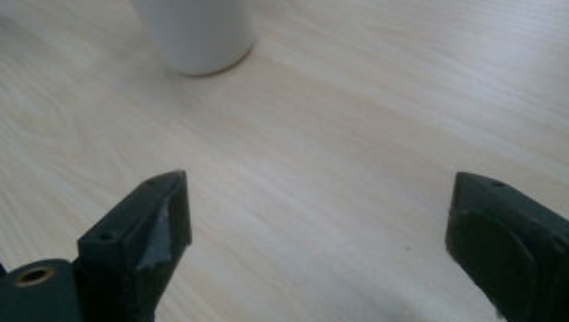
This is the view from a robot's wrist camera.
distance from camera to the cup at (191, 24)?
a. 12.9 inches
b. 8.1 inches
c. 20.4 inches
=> b
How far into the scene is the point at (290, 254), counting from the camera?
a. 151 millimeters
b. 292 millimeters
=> a
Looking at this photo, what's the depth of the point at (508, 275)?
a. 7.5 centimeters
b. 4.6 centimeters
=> a
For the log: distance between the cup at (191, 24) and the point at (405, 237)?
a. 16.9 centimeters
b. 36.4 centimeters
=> a
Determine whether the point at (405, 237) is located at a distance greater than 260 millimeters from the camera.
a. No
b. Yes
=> a
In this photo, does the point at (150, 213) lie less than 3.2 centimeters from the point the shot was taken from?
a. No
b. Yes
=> a
